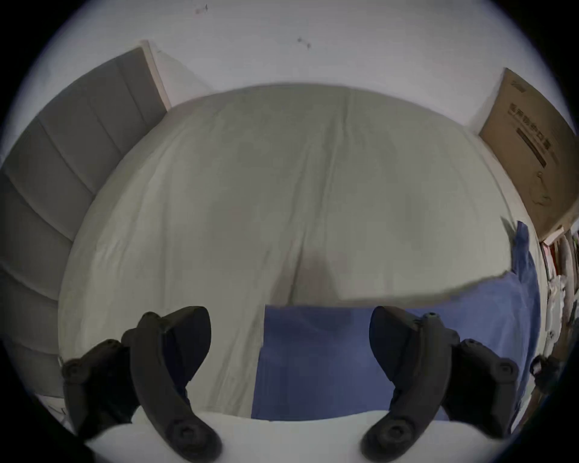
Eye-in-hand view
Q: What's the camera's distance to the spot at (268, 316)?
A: Around 13.8 cm
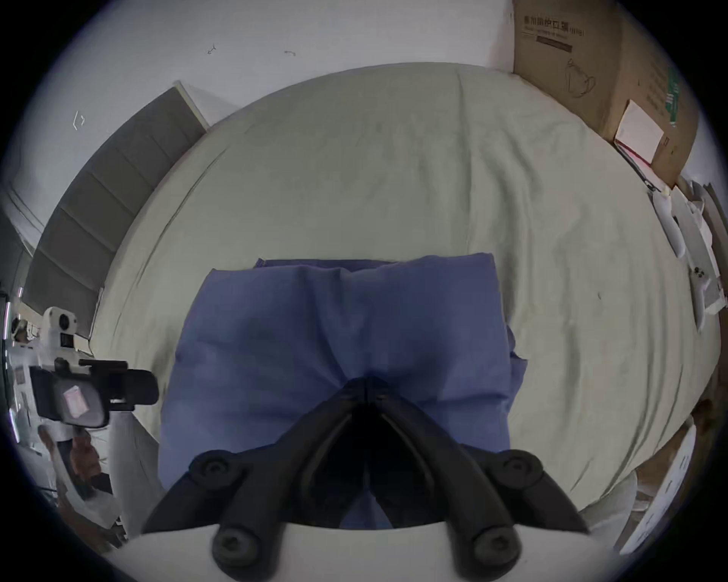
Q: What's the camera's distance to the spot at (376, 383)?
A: Around 9.8 cm
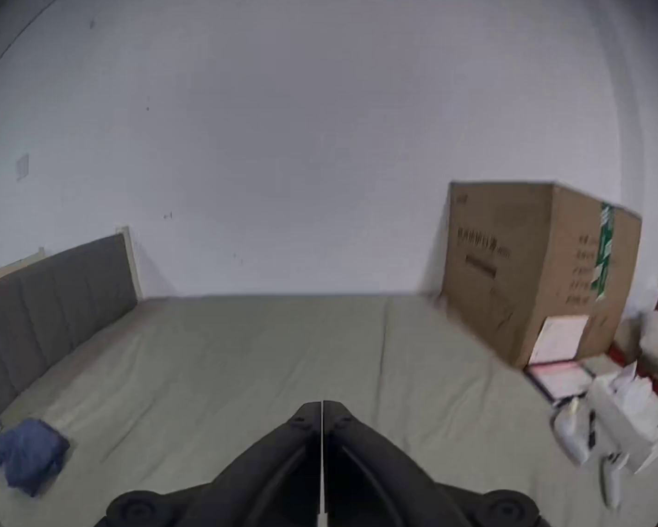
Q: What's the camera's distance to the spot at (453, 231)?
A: Around 104.2 cm
